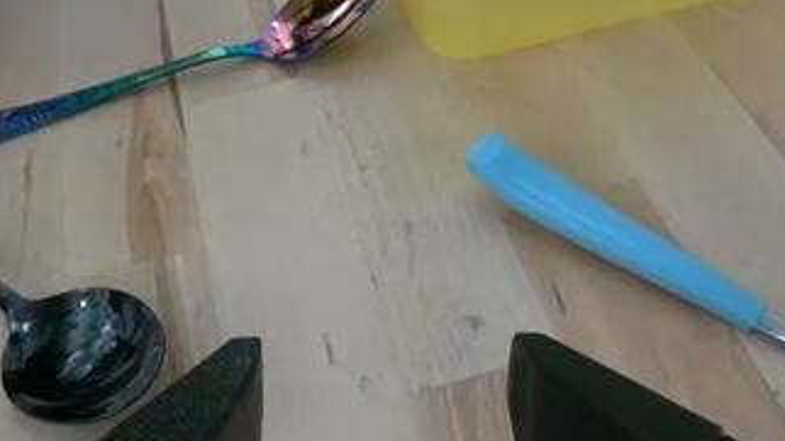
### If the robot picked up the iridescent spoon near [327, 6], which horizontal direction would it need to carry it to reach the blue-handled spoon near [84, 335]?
Left

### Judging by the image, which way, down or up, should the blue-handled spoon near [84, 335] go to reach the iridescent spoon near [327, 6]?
Up

